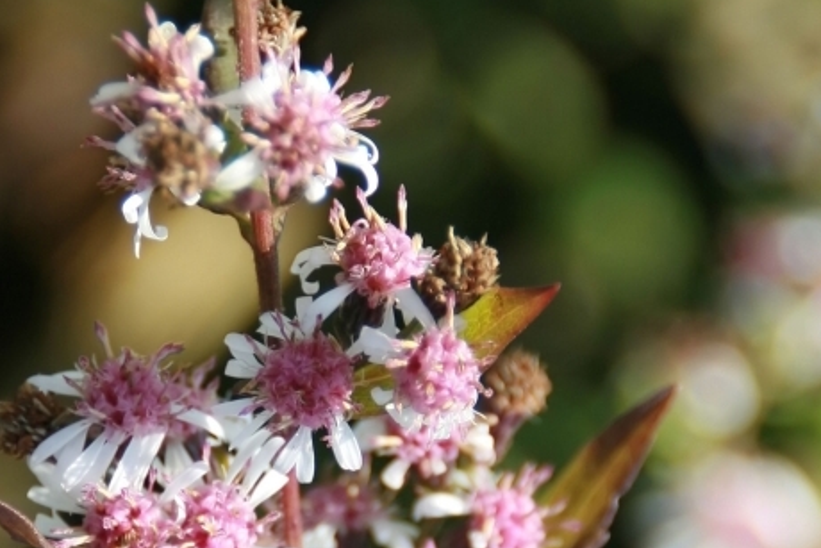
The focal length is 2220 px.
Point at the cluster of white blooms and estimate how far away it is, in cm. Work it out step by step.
Position in the image: (245, 443)
Edges: (9, 448), (539, 470)
Apparent span = √((539 - 9)² + (470 - 448)²) = 530 px
True span ≈ 3.4 cm
Distance from the camera = focal length × true span / apparent span = 2220 × 3.4 / 530 = 14.2 cm
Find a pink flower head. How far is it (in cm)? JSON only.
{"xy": [232, 538], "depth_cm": 14.3}
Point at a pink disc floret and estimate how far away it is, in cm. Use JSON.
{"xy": [307, 381], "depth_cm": 13.8}
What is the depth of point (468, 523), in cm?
15.7
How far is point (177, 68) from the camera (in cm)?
13.5
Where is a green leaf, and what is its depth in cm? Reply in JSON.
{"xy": [580, 511], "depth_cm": 15.5}
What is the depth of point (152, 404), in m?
0.14
